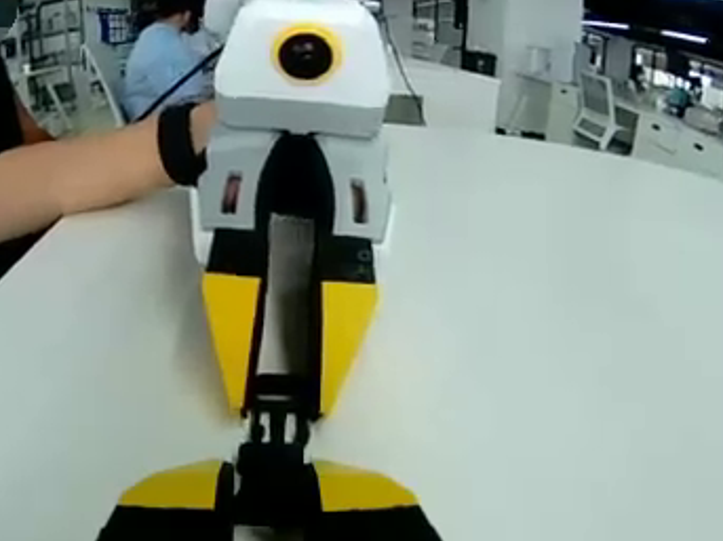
I want to know how far the surface at (492, 243) is from the camera. Answer: I'd say 304 mm.
How far does the buckle at (272, 428) lie from the point of view of this shot? Answer: 141 mm or so.
Who's farther from the camera here, the surface at (549, 531) or the bench at (608, 361)? Answer: The bench at (608, 361), by depth.
